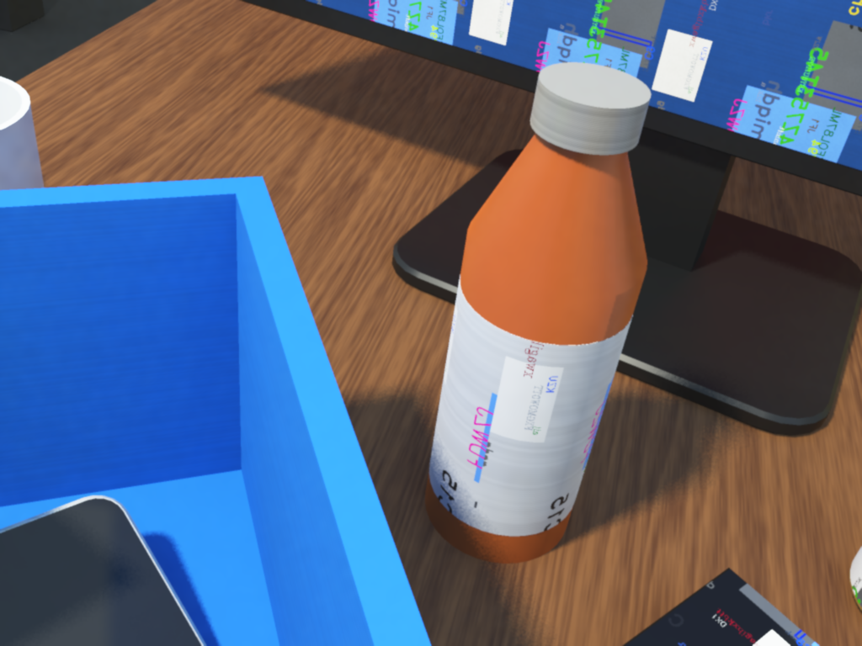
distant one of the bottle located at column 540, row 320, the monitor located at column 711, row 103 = The monitor.
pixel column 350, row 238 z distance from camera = 475 mm.
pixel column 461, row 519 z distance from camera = 311 mm.
